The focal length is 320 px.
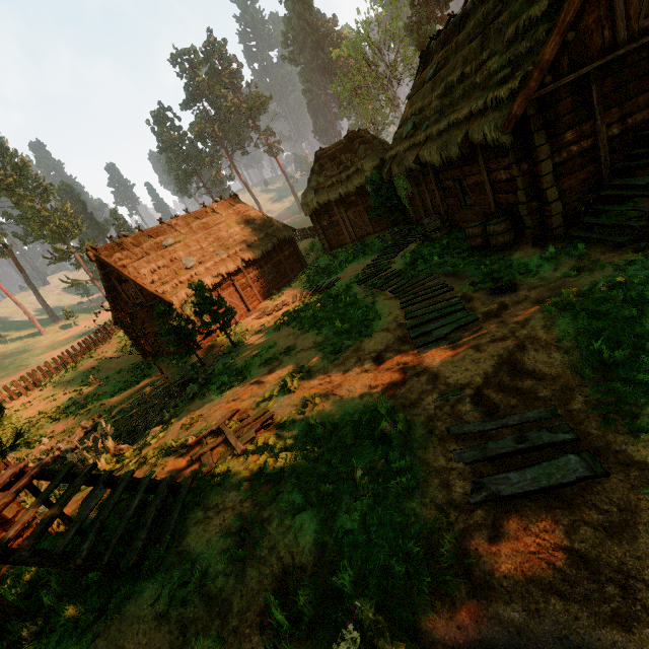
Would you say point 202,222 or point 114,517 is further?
point 202,222

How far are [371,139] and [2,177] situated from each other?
2567 inches

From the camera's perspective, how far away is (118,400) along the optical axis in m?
18.3

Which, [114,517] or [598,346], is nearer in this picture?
[598,346]

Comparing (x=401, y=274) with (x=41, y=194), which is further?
(x=41, y=194)

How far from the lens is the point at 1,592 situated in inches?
224

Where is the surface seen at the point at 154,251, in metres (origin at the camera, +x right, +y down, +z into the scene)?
(-10.89, -4.65, 20.81)

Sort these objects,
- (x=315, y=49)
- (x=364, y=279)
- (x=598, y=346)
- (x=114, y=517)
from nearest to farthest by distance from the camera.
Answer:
(x=598, y=346) < (x=114, y=517) < (x=364, y=279) < (x=315, y=49)

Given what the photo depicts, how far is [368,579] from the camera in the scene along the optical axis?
3.36m

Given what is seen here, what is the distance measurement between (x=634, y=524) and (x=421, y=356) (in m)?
4.17

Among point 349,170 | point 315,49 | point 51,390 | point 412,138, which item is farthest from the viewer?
point 315,49

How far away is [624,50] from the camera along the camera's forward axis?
783 cm

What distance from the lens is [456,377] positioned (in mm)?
5703

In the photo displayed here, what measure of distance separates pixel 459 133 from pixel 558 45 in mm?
3212

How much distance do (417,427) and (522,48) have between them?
1000cm

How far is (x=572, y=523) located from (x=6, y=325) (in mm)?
95945

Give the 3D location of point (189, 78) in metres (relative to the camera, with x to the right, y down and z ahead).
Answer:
(-25.40, -46.13, 60.88)

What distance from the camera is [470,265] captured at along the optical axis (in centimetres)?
1023

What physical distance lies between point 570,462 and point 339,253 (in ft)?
66.2

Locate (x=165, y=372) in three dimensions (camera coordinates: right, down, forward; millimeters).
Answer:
(-9720, 2950, 19875)

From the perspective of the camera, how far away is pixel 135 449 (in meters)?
10.7

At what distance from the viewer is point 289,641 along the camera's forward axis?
3.44 m

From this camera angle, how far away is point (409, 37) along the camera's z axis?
1726 inches
